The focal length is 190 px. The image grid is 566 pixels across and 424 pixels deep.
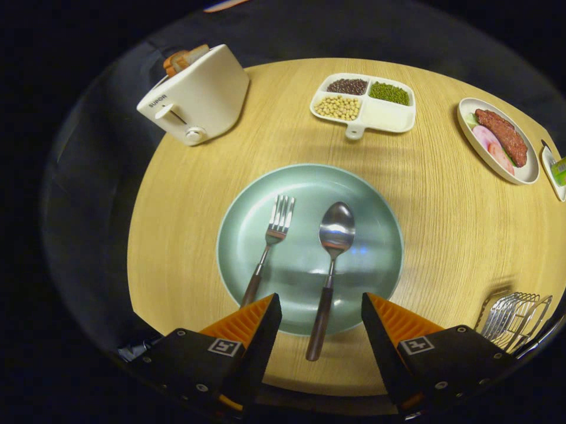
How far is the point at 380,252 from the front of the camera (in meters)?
0.187

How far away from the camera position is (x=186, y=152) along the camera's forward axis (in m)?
0.357

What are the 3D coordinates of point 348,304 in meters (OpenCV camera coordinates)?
(0.069, 0.120, 0.186)

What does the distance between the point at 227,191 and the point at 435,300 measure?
34.0 centimetres

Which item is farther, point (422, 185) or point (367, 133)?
point (367, 133)

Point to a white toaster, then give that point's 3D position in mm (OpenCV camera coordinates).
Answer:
(195,97), at (-139, -190, 212)

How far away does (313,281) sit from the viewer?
211mm

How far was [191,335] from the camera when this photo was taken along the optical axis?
0.074m

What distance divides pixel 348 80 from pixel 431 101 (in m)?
0.162

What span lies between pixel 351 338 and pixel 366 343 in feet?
0.075

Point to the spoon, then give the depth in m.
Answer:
(331, 265), 0.207 m

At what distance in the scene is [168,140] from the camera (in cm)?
40.3

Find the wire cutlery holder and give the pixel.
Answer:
(513, 321)

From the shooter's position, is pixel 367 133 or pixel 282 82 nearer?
pixel 367 133

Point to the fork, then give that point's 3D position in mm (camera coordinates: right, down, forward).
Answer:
(272, 241), at (-14, 41, 233)

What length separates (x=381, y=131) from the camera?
0.760 feet

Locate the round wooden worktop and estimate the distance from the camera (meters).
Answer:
(457, 235), 0.167 meters

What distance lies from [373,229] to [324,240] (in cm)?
5.8

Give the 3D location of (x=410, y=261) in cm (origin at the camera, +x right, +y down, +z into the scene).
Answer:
(14.7, 6.8, 18.5)

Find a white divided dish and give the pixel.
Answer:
(387, 118)

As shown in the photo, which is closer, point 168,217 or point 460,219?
point 460,219

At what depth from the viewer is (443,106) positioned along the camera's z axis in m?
0.205

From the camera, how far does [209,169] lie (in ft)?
1.040
